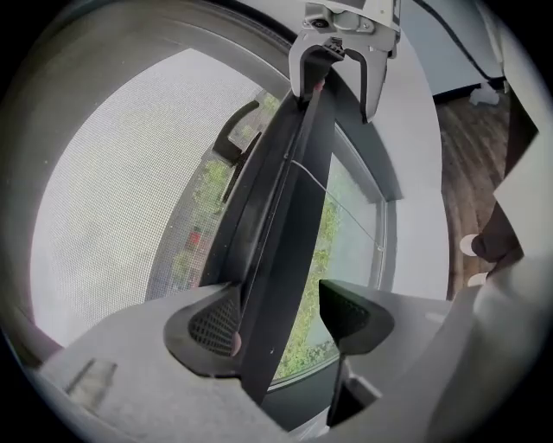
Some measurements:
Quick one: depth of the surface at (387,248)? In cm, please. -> 66.1 cm.
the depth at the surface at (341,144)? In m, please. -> 0.480 m.
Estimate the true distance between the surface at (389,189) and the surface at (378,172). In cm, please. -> 18.1 cm.
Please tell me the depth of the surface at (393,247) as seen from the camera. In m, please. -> 0.634 m.
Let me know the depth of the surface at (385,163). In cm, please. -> 50.6 cm.
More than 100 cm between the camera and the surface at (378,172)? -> No.
